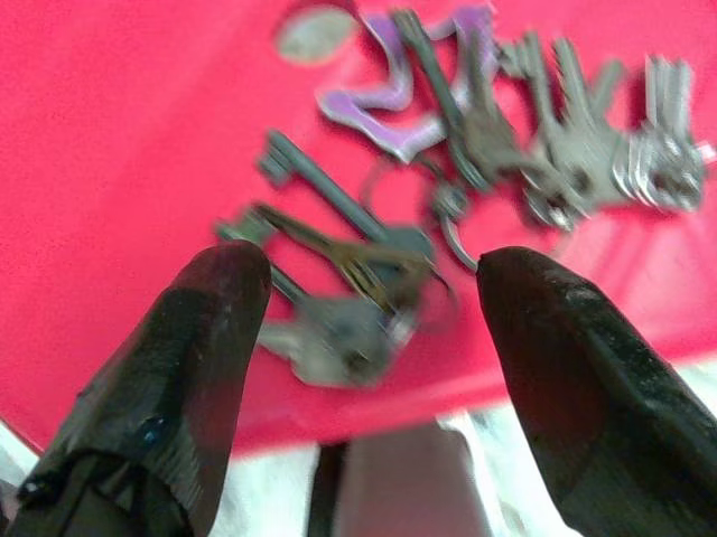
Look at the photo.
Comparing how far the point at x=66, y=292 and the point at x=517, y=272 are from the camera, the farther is the point at x=66, y=292.
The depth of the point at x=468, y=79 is 12.8 centimetres.
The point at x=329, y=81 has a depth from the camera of 14.2 centimetres.
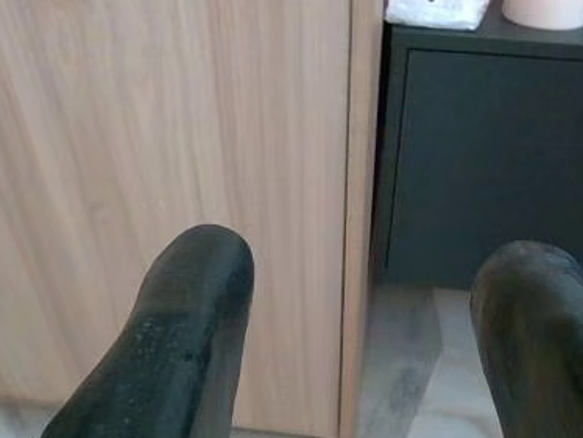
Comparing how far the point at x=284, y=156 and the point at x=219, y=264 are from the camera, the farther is the point at x=284, y=156.
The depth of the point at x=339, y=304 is 65.4 centimetres.
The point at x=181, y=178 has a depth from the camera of 58.7 centimetres.
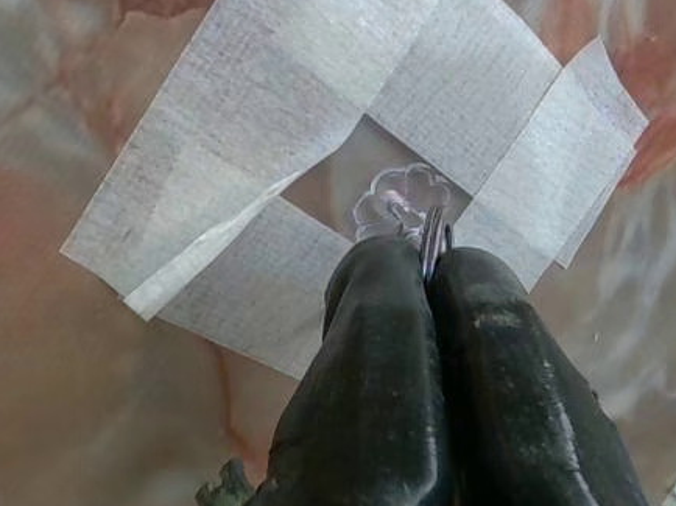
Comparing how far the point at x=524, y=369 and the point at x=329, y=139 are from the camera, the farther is the point at x=329, y=139.
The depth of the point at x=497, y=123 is 13.4 centimetres.
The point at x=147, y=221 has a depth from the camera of 11.5 centimetres.
